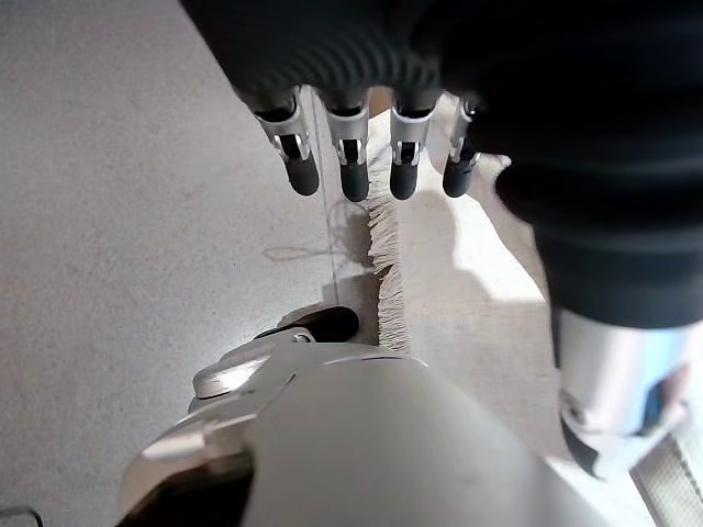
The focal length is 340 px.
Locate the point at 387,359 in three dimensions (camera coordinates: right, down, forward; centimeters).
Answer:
(1.5, 4.0, 17.9)

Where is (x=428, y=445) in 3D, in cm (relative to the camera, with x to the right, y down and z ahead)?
(2.4, 5.5, 11.8)

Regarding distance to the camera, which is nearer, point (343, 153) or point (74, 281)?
point (343, 153)

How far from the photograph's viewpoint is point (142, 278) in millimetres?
584

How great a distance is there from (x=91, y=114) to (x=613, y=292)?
781mm

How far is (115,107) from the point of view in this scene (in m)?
0.59

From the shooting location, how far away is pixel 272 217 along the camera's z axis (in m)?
0.62

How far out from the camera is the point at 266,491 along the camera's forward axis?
0.10 metres

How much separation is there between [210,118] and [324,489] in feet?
2.20

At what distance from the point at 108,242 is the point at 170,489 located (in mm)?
610

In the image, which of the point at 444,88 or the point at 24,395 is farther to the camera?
the point at 24,395

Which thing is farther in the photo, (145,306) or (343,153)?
(145,306)

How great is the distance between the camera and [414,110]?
0.438 feet

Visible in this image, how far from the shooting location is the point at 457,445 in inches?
4.87

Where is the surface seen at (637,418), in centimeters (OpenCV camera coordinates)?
(6.7, 3.3, 8.2)

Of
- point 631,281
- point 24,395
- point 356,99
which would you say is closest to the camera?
point 631,281

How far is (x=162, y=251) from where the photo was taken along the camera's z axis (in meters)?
0.59

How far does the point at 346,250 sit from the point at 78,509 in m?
0.61

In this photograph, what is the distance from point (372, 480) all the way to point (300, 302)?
1.741 feet

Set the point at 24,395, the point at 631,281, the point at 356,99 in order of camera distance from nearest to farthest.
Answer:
1. the point at 631,281
2. the point at 356,99
3. the point at 24,395

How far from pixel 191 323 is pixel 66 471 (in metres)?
0.30

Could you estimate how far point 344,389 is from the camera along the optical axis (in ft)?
0.49

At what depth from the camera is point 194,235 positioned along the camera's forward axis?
59.9 cm
